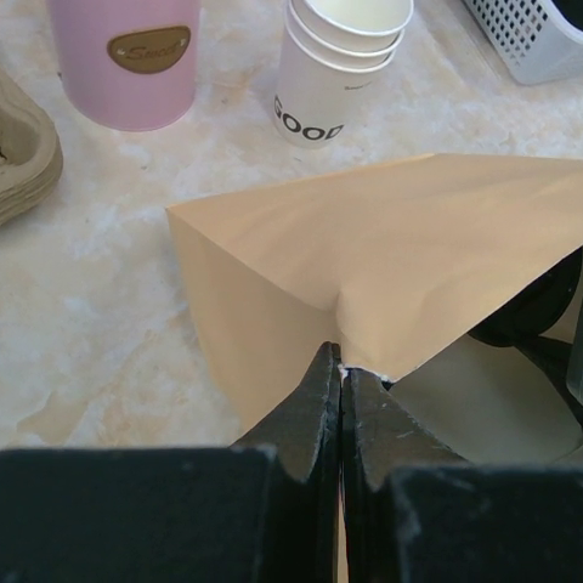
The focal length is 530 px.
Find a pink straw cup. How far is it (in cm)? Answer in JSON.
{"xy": [124, 39], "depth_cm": 34.6}
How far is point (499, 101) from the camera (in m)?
0.579
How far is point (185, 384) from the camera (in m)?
0.368
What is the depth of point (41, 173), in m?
0.323
